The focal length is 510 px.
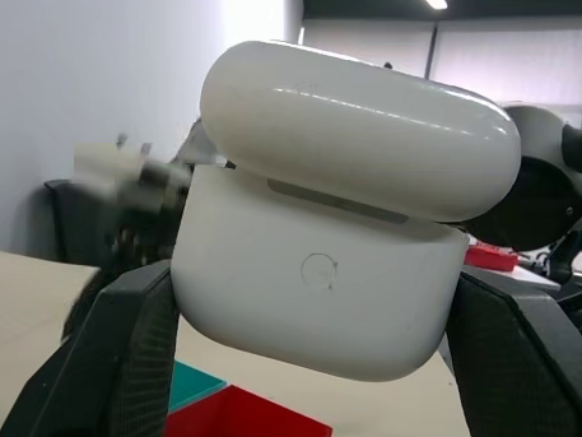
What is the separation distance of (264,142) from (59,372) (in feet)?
0.147

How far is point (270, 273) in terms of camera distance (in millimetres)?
88

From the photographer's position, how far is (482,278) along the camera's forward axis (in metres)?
0.092

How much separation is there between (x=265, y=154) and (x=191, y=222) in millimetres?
20

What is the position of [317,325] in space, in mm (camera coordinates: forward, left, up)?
(87, -5, -19)

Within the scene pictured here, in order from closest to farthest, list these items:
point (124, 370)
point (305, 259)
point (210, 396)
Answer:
point (124, 370), point (305, 259), point (210, 396)

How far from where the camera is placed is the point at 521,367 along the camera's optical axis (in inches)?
2.73

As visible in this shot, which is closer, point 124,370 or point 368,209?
point 124,370

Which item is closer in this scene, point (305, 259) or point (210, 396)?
point (305, 259)

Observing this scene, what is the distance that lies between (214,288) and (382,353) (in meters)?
0.031

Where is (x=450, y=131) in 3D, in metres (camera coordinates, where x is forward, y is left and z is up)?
(0.077, -0.024, 0.013)

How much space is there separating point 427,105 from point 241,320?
0.047 metres

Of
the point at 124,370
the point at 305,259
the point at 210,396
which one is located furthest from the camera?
the point at 210,396

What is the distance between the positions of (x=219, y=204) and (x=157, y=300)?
0.020 meters

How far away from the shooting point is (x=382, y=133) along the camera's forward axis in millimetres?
77

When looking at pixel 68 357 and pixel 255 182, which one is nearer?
pixel 68 357

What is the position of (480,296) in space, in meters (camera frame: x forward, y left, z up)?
(0.087, -0.033, -0.013)

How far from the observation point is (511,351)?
73mm

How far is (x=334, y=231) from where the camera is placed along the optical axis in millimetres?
88

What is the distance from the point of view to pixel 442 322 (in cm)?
9.0

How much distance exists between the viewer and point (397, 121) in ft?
0.254

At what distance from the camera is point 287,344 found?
0.089 meters

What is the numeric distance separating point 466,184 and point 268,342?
1.68 inches
